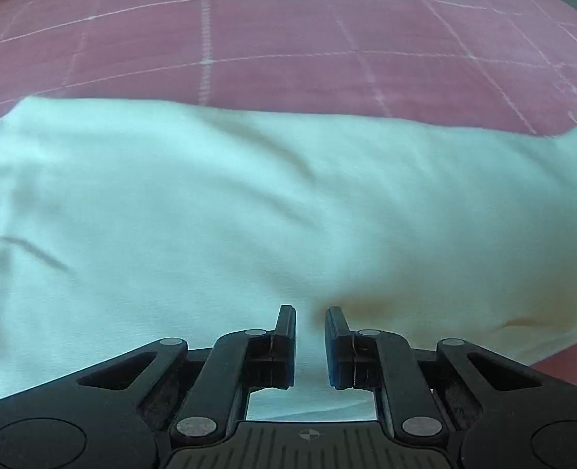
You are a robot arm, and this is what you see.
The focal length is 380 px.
please estimate depth for the point at x=487, y=198 -> Roughly 250 millimeters.
The pink quilted bed at pixel x=258, y=38 closer than 190 millimeters to the lens? -> No.
Which is closer to where the photo was taken from, the point at x=442, y=421 or the point at x=408, y=185? -> The point at x=442, y=421.
The point at x=301, y=214 is how far from the camera? -> Roughly 239 millimeters.
For the log: distance between the pink quilted bed at pixel x=258, y=38 and the point at x=408, y=185? -> Roughly 248 millimeters.
Can you tell me whether the point at x=285, y=17 or the point at x=533, y=125 is closer to the camera? -> The point at x=533, y=125.
camera to the point at x=276, y=259 distance pls -> Roughly 220 millimeters.
